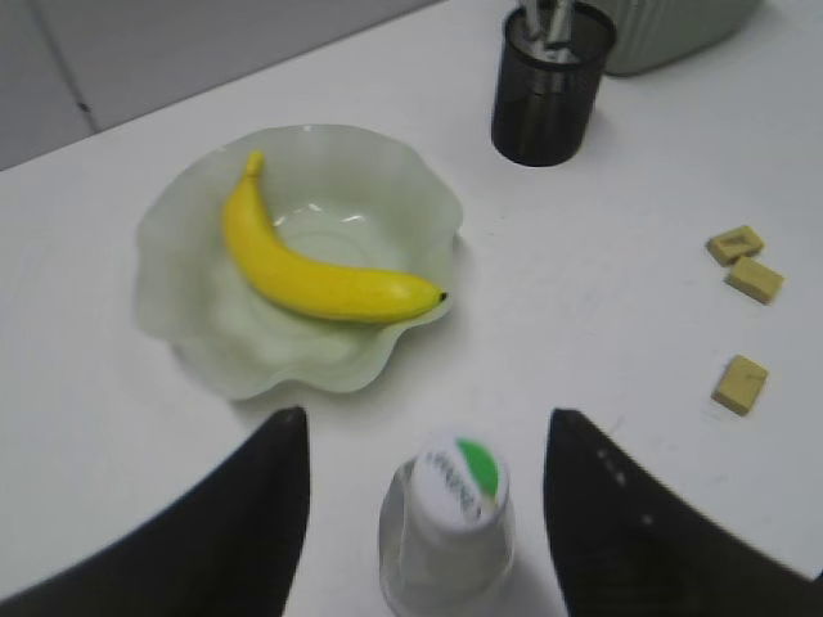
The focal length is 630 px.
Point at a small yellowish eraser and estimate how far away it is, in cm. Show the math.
Position in the image: (738, 388)
Endpoints: (728, 408), (754, 362)
Span in the image = sqrt((754 - 728)**2 + (408 - 362)**2) = 53 px
Actual span ~ 3.5 cm
Distance from the camera = focal length * actual span / span in the image = 630 * 3.5 / 53 = 41.6 cm
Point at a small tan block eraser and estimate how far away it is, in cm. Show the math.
Position in the image: (750, 277)
Endpoints: (747, 293), (763, 265)
Span in the image = sqrt((763 - 747)**2 + (293 - 265)**2) = 32 px
Actual span ~ 2.2 cm
Distance from the camera = focal length * actual span / span in the image = 630 * 2.2 / 32 = 43.3 cm
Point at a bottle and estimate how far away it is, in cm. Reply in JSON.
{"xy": [446, 526], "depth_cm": 19.6}
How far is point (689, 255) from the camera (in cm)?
46.0
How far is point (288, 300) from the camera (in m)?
0.41
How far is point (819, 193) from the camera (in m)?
0.49
